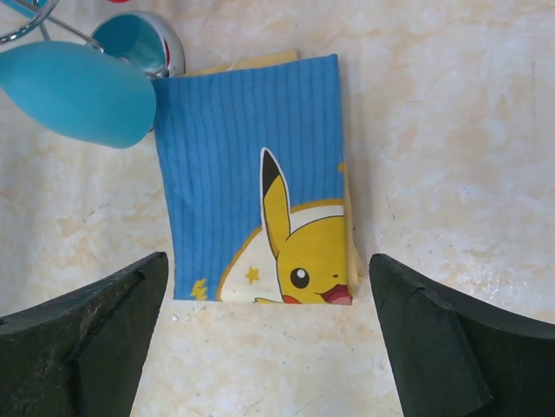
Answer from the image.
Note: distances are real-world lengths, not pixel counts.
[request] For the log: distance between the spot at (x=72, y=263) and the spot at (x=453, y=299)?
[reply] approx. 19 in
[request] How far from the camera would you say the spot at (x=474, y=64) is?
[reply] approx. 12 in
[request] From the camera's viewpoint, is the spot at (x=185, y=105) closer in than the spot at (x=11, y=193)?
[reply] yes
[request] Does the spot at (x=72, y=263) or the spot at (x=453, y=299) sit farther from the camera?
[reply] the spot at (x=72, y=263)
